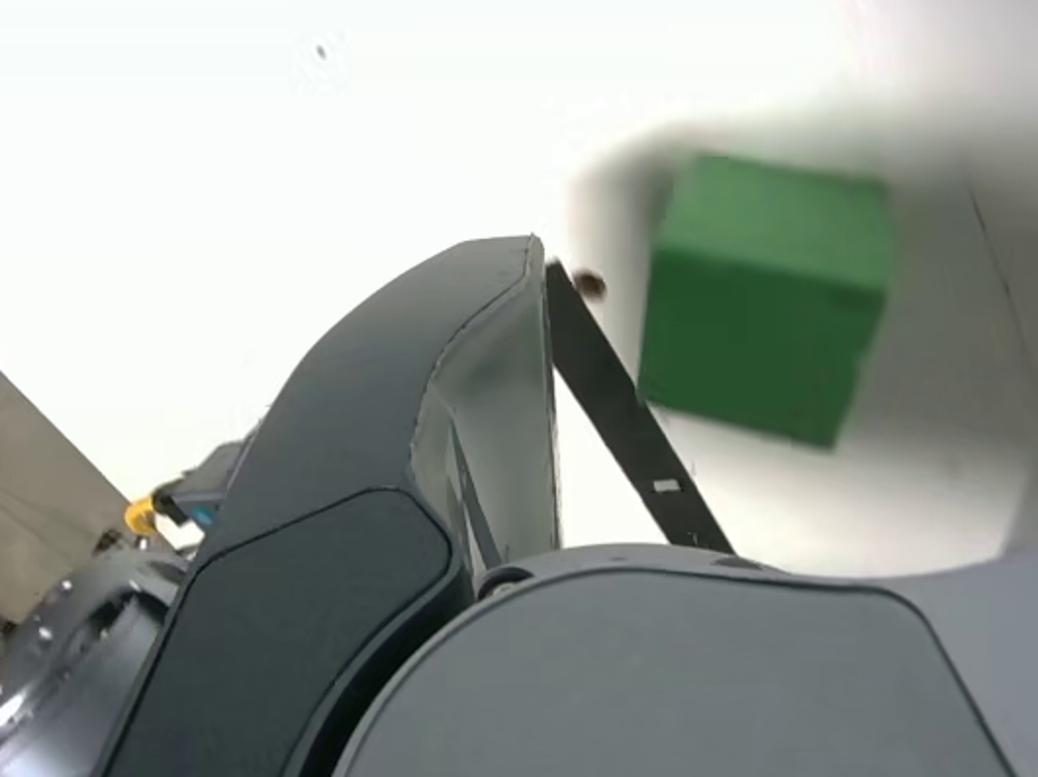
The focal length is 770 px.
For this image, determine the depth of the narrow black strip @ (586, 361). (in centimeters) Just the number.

21.1

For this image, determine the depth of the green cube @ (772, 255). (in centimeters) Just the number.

13.4

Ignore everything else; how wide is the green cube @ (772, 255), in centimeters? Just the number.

3.9

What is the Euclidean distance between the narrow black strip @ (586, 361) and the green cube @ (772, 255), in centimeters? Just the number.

8.5

